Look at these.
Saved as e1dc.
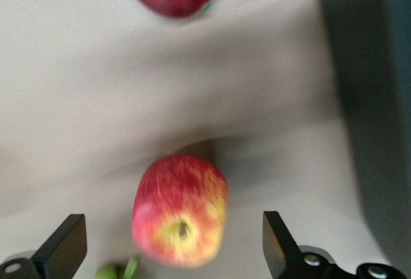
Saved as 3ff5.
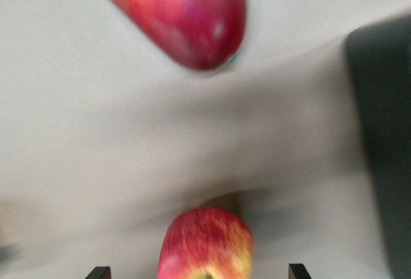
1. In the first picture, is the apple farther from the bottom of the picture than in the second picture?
yes
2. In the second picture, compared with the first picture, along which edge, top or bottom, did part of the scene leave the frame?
bottom
